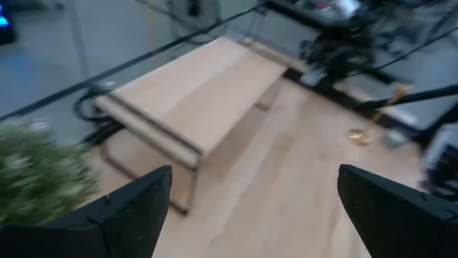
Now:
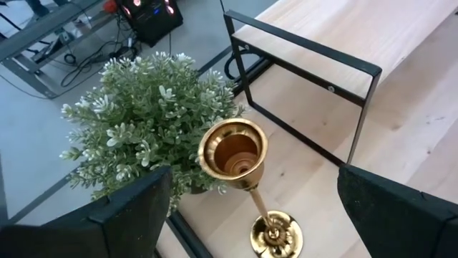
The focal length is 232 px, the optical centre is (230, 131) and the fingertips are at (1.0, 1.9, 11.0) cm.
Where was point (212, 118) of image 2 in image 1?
[67, 185]
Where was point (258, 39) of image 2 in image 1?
[115, 110]
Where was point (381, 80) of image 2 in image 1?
[205, 155]
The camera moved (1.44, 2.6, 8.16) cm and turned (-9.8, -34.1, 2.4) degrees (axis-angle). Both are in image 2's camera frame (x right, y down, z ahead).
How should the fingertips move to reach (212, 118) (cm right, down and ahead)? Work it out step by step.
Match in image 1: (67, 185)
Lens distortion: small
Corrected for the turn = (67, 185) rotated by (9.8, 34.1, -2.4) degrees = (229, 140)
Shift in y = 140 - 118 = 22 px
Pixels from centre = 140 - 131 = 9 px
Depth = (focal length · move down - pixels from centre · move ahead) / shift = (232 · 2.6 - 9 · 8.16) / 22 = (603.2 - 73.44) / 22 = 529.76 / 22 = 24.1 cm
Right of the camera = (x - centre x) · depth / focal length = (212 - 230) · 24.1 / 232 = -1.9 cm
Down from the camera = (y - centre y) · depth / focal length = (118 - 131) · 24.1 / 232 = -1.4 cm
From the fingertips = (right, down, depth) - fingertips = (-1.9, -1.4, 24.1) - (1.0, 1.9, 11.0) = (-2.9, -3.3, 13.1) cm
Between the fingers? no
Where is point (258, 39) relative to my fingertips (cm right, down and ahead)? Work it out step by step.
Match in image 1: (115, 110)
Lens distortion: small
Corrected for the turn = (115, 110) rotated by (9.8, 34.1, -2.4) degrees = (259, 74)
Shift in y = 74 - 39 = 35 px
Pixels from centre = 74 - 131 = -57 px
Depth = (focal length · move down - pixels from centre · move ahead) / shift = (232 · 2.6 - (-57) · 8.16) / 35 = (603.2 - (-465.12)) / 35 = 1068.32 / 35 = 30.5 cm
Right of the camera = (x - centre x) · depth / focal length = (258 - 230) · 30.5 / 232 = 3.7 cm
Down from the camera = (y - centre y) · depth / focal length = (39 - 131) · 30.5 / 232 = -12.1 cm
From the fingertips = (right, down, depth) - fingertips = (3.7, -12.1, 30.5) - (1.0, 1.9, 11.0) = (2.7, -14.0, 19.5) cm
Between the fingers? no
